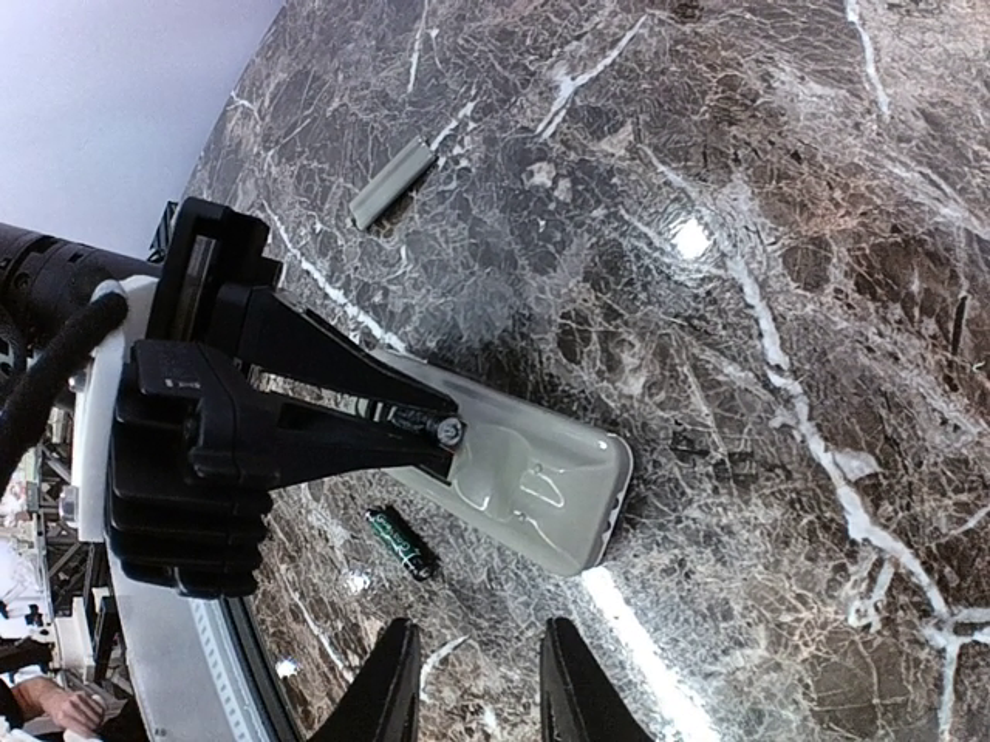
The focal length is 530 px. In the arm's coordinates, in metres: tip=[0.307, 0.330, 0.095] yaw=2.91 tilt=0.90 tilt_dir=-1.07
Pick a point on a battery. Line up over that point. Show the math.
Battery: at (404, 541)
Where the gripper would land: (648, 568)
Gap right in the image: about -0.107 m
Gap up in the image: about 0.001 m
Image right, in the arm's axes = (cos(yaw), sin(yaw)) = (cos(2.91), sin(2.91)) = (-0.973, 0.230)
Image up, in the arm's axes = (-sin(yaw), cos(yaw)) = (-0.230, -0.973)
Move = gap right * image right + gap up * image up = -0.107 * (-0.973, 0.230) + 0.001 * (-0.230, -0.973) = (0.104, -0.026) m
New position = tip + move = (0.307, 0.330) + (0.104, -0.026) = (0.411, 0.304) m
Length of the move = sqrt(0.104^2 + (-0.026)^2) = 0.107 m
Already lined up (within 0.02 m)? 0.107 >= 0.02, so no
